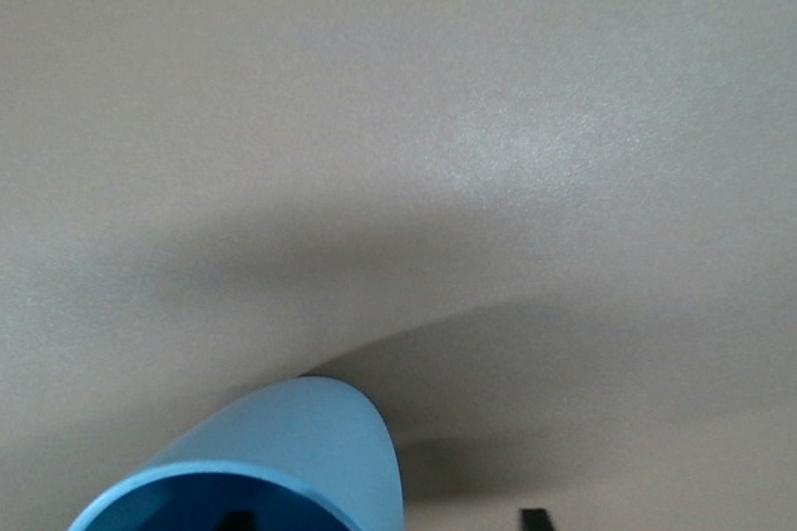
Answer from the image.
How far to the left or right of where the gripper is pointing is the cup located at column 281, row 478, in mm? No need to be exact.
Something like 21 mm to the left.
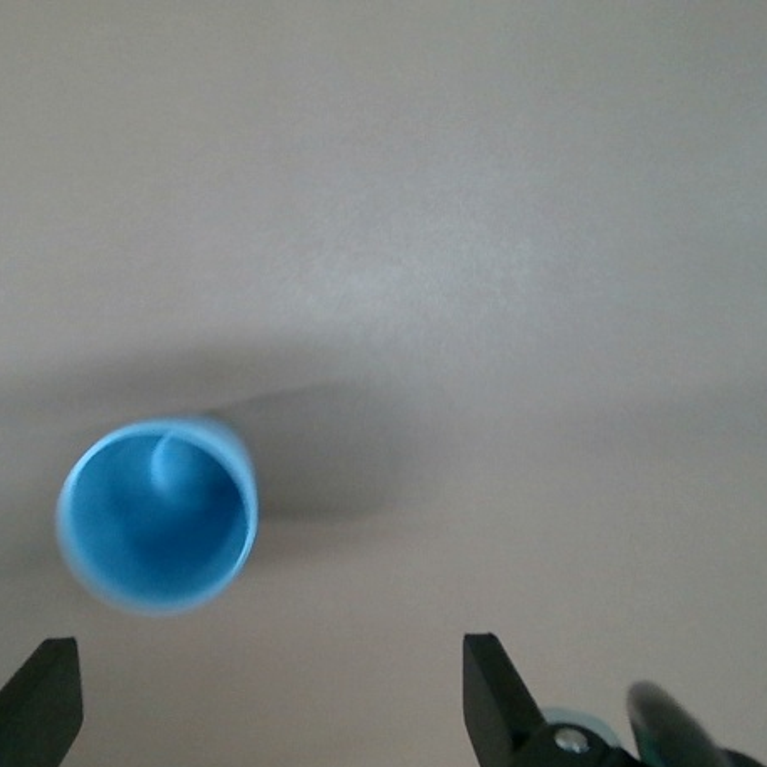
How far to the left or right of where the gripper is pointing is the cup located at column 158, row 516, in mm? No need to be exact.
Something like 67 mm to the left.
